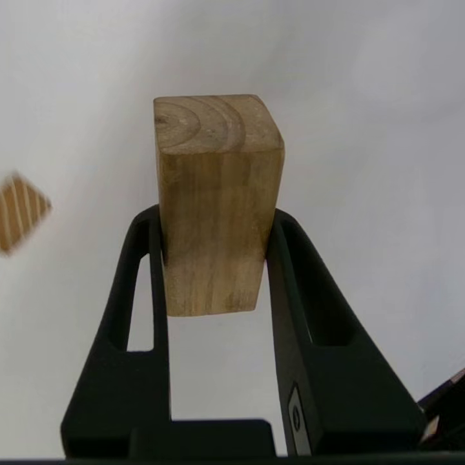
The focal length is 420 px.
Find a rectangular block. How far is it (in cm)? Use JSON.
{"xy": [216, 131], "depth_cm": 9.9}
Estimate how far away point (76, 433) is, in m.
0.063
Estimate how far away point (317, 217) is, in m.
0.223
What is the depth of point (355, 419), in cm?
6.3
